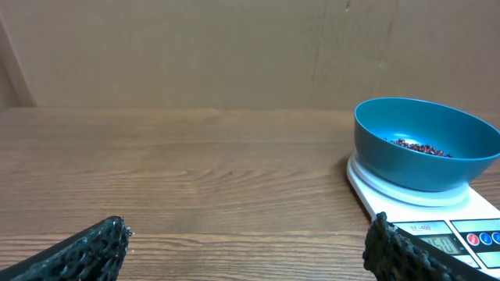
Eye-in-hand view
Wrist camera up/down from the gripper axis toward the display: down
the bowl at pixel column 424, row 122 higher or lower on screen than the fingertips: higher
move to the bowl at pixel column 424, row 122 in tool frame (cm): 26.7 right / 7.2 down / 29.1 forward
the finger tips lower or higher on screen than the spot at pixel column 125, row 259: higher
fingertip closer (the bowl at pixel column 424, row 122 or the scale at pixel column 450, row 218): scale
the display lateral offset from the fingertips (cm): 20.7 right
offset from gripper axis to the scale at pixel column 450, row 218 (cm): 23.3 right / 13.7 down
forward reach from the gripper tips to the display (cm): 12.4
